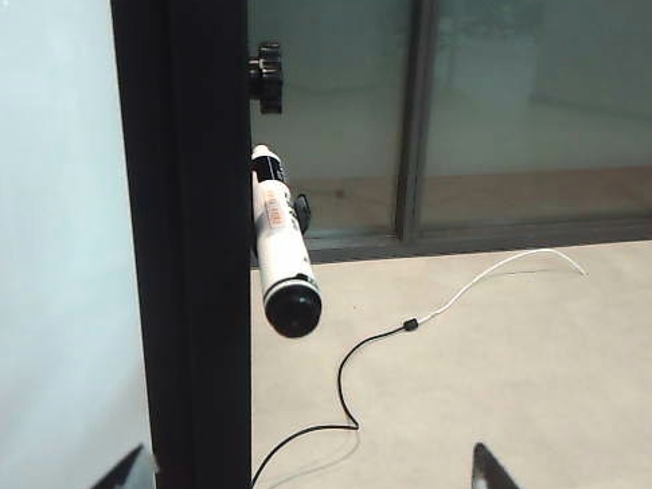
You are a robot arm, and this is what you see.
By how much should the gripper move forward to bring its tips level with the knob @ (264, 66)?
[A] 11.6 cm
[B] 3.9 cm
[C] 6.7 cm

A

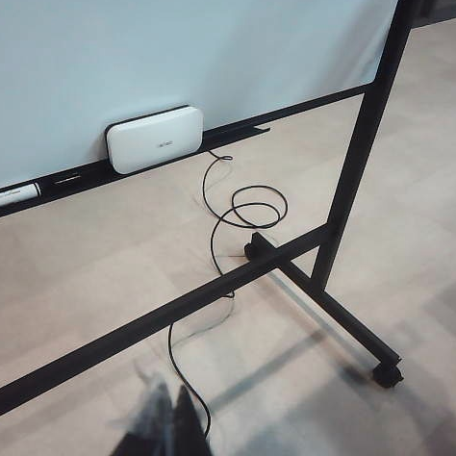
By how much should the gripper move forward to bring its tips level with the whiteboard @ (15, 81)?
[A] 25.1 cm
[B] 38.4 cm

B

